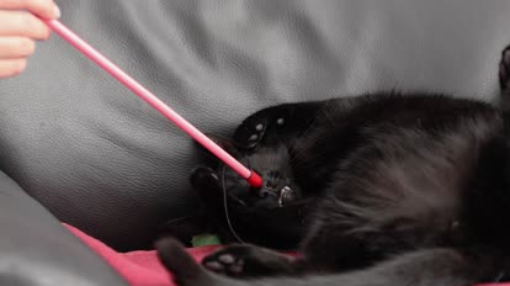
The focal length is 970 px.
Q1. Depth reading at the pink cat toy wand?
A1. Around 902 millimetres

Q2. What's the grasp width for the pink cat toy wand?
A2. Around 8 millimetres

